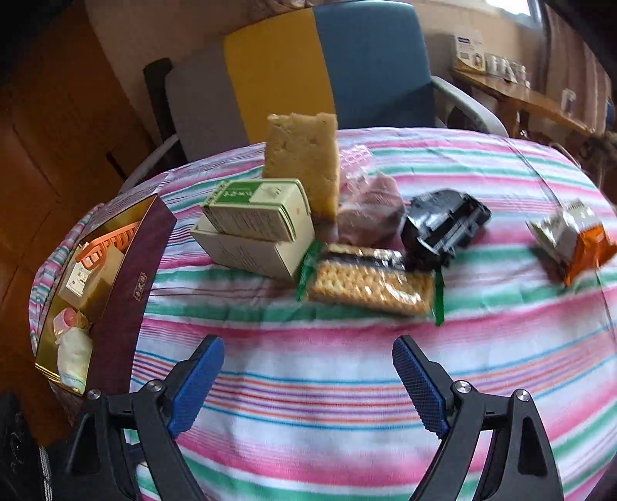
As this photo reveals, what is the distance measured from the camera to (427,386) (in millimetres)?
70

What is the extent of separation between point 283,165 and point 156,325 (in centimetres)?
19.2

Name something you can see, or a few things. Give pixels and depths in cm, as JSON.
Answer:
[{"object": "container", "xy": [127, 278], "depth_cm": 19.5}, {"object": "tablecloth", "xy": [347, 385], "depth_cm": 13.4}, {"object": "cracker pack", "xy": [370, 283], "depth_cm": 15.6}]

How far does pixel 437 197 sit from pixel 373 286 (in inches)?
3.89

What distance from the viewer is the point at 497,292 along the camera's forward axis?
14.0 cm

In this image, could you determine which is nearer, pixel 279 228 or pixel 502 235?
pixel 279 228

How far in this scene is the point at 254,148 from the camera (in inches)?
14.65

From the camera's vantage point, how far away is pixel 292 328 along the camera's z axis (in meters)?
0.17

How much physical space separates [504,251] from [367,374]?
0.16 m

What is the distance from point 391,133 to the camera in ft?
0.98

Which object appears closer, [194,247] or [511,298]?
[511,298]

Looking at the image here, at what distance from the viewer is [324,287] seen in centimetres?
16.3

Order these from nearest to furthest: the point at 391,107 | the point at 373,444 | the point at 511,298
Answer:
the point at 373,444 < the point at 511,298 < the point at 391,107

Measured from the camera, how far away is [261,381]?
0.485 feet

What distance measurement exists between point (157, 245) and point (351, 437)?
28.6 centimetres

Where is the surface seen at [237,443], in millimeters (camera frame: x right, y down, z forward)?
(-47, 115, 121)

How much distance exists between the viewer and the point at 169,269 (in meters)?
0.24

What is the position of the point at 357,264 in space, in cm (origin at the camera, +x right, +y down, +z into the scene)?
(3.5, -0.4, 16.7)
